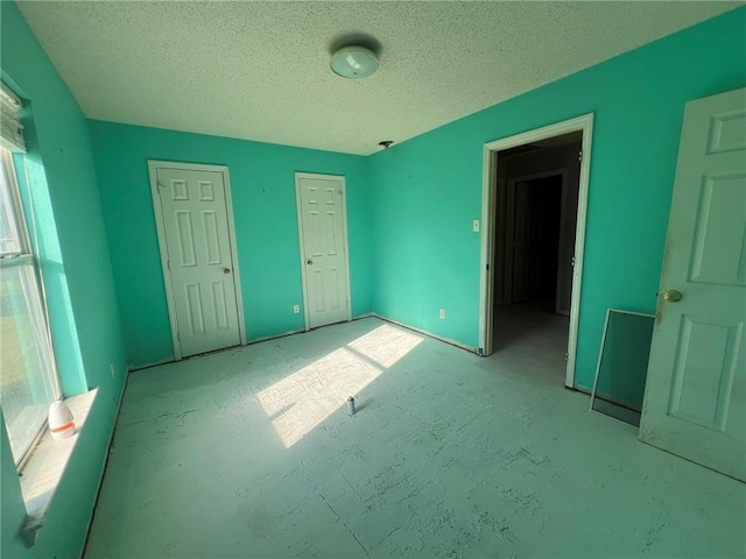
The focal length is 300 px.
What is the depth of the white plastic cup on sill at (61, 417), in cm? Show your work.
Edges: (56, 400), (65, 438)
True size ~ 17.6 cm
Size in pixels = sqrt((65 - 56)**2 + (438 - 400)**2) = 39 px
Depth = focal length * true size / size in pixels = 300 * 17.6 / 39 = 135.4 cm
